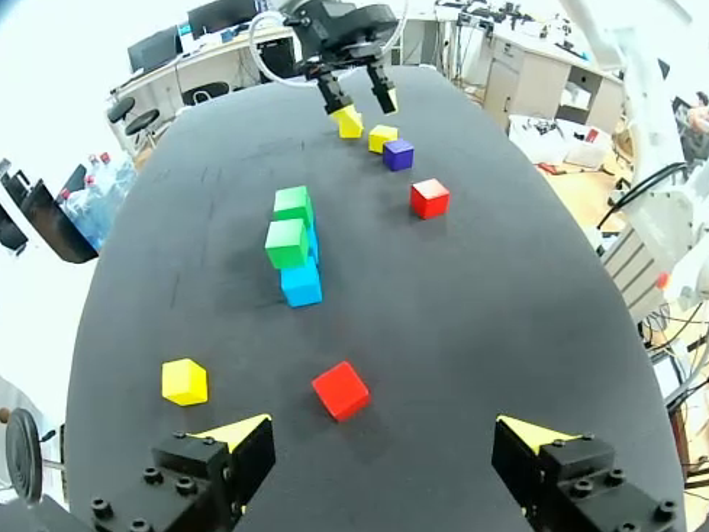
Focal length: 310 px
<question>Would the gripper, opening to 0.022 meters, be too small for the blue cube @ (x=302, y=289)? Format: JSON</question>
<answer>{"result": true}</answer>
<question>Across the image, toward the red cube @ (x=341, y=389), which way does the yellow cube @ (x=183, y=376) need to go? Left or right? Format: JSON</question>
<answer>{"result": "right"}</answer>
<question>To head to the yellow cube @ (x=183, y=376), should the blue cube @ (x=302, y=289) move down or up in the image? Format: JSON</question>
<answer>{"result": "down"}</answer>
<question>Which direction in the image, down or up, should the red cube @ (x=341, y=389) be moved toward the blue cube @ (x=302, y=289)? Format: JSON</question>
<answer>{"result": "up"}</answer>
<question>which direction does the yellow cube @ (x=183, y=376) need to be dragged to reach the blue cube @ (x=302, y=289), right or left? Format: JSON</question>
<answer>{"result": "right"}</answer>
